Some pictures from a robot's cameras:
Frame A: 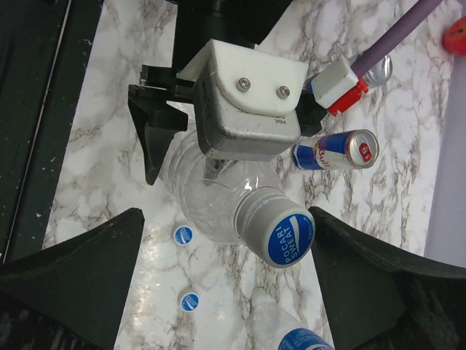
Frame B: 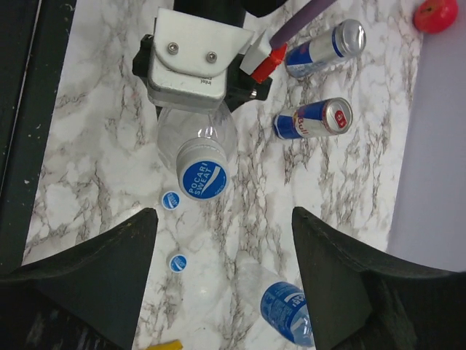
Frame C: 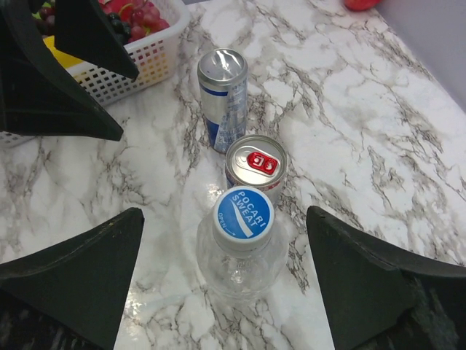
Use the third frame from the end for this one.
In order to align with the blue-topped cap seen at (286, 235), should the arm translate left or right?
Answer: Right
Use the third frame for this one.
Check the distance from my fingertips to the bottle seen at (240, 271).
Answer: 4.1 centimeters
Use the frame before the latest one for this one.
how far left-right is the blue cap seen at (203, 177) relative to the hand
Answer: Left by 1.1 centimeters
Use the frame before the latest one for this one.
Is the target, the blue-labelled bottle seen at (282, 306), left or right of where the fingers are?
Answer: Right
